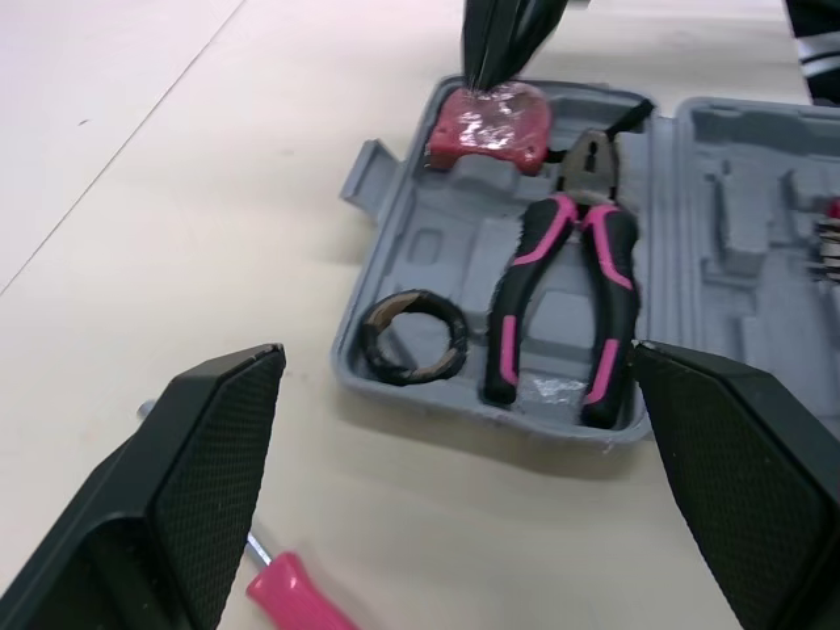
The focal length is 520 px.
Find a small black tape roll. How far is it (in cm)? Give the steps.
Location: (415, 301)
Edge pixels: (360, 337), (466, 337)
Size in pixels = 466 − 360 = 106 px
Physical size ≈ 4.3 cm
Depth = focal length × physical size ÷ size in pixels = 520 × 4.3 ÷ 106 = 21.1 cm
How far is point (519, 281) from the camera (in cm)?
21.4
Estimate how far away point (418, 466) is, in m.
0.198
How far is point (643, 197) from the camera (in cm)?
24.4
